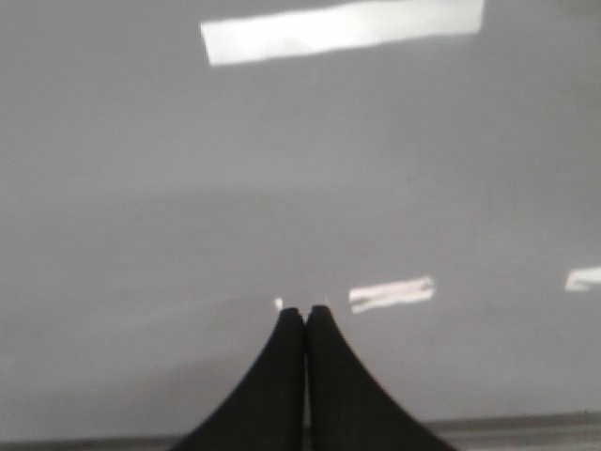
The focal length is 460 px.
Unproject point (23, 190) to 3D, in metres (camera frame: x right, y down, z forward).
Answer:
(-0.098, -0.009, 0.161)

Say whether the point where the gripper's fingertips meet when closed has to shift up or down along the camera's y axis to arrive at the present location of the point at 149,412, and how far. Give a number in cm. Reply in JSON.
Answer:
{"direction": "down", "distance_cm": 3.4}

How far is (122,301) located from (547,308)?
146 millimetres

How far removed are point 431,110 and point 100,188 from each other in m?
0.120

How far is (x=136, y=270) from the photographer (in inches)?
6.36

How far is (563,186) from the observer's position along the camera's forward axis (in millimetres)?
164

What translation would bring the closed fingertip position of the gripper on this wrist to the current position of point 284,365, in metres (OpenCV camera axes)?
(-0.004, -0.004, -0.032)

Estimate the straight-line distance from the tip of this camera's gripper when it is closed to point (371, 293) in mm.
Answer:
48

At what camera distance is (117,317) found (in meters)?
0.160

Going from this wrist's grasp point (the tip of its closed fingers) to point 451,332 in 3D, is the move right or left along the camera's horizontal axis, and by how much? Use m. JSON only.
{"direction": "right", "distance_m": 0.048}

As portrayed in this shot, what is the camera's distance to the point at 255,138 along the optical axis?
167mm

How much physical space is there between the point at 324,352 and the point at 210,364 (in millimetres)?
79

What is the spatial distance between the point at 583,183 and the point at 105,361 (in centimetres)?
17.6

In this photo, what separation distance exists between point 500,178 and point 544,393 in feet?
0.240

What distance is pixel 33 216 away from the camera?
0.160m

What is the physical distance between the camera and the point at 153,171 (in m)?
0.161

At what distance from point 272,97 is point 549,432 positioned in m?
0.146

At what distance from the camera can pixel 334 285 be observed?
0.160m

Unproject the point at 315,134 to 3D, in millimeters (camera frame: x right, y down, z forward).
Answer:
(4, -29, 167)

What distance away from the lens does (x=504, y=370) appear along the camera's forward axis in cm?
15.5

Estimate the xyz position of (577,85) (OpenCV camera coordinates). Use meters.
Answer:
(0.097, -0.046, 0.166)

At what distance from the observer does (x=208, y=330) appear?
0.157 m
